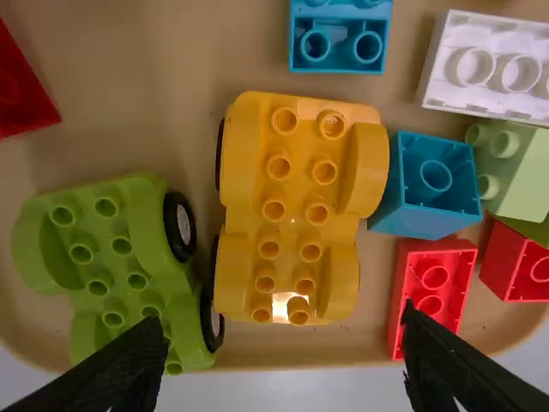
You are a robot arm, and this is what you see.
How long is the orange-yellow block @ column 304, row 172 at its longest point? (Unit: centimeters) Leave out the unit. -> 8.9
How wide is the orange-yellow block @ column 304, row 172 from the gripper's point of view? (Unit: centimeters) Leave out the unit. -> 5.4
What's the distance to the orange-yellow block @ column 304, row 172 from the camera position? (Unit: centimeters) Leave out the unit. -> 12.1
